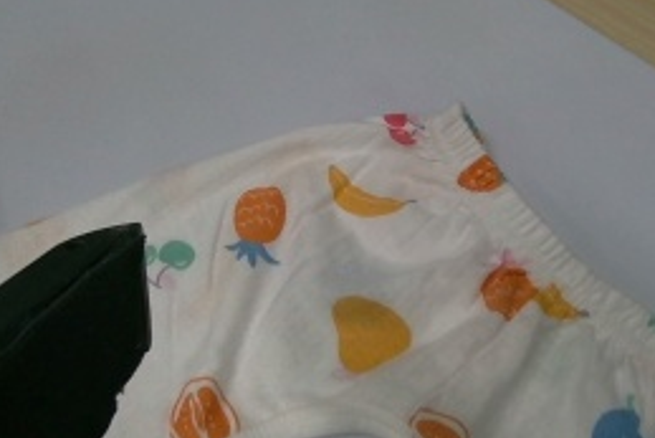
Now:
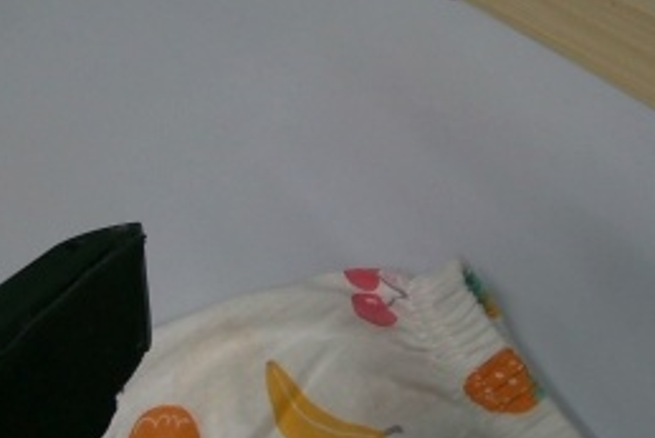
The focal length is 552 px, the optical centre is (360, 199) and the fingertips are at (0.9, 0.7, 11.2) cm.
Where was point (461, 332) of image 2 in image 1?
[458, 147]
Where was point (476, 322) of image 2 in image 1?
[468, 140]
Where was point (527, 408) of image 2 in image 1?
[495, 188]
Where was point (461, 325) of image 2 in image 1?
[458, 142]
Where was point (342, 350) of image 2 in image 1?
[380, 160]
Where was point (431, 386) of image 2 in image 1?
[436, 180]
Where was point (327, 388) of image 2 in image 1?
[368, 180]
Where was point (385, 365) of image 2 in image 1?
[407, 169]
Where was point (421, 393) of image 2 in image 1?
[429, 185]
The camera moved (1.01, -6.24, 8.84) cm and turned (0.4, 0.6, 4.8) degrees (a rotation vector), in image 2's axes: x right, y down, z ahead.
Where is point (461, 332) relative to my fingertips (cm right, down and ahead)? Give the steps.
Same point in image 1: (458, 147)
Lens distortion: small
With the camera's turn undone = (458, 147) rotated by (-0.4, -0.6, -4.8) degrees = (447, 143)
Parallax in y = 143 - 332 = -189 px
Pixels from centre = 143 - 199 = -56 px
Depth = (focal length · move down - pixels from centre · move ahead) / parallax = (552 · (-6.24) - (-56) · 8.84) / (-189) = (-3444.48 - (-495.04)) / (-189) = -2949.44 / (-189) = 15.6 cm
Right of the camera = (x - centre x) · depth / focal length = (461 - 360) · 15.6 / 552 = 2.9 cm
Down from the camera = (y - centre y) · depth / focal length = (332 - 199) · 15.6 / 552 = 3.8 cm
Offset = (right, down, depth) - fingertips = (2.9, 3.8, 15.6) - (0.9, 0.7, 11.2) = (2.0, 3.1, 4.4) cm
If I closed now, would that point be between the fingertips? no
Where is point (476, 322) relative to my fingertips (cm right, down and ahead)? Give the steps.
Same point in image 1: (468, 140)
Lens distortion: small
With the camera's turn undone = (468, 140) rotated by (-0.4, -0.6, -4.8) degrees = (457, 135)
Parallax in y = 135 - 322 = -187 px
Pixels from centre = 135 - 199 = -64 px
Depth = (focal length · move down - pixels from centre · move ahead) / parallax = (552 · (-6.24) - (-64) · 8.84) / (-187) = (-3444.48 - (-565.76)) / (-187) = -2878.72 / (-187) = 15.4 cm
Right of the camera = (x - centre x) · depth / focal length = (476 - 360) · 15.4 / 552 = 3.2 cm
Down from the camera = (y - centre y) · depth / focal length = (322 - 199) · 15.4 / 552 = 3.4 cm
Offset = (right, down, depth) - fingertips = (3.2, 3.4, 15.4) - (0.9, 0.7, 11.2) = (2.3, 2.7, 4.2) cm
If I closed now, would that point be between the fingertips? no
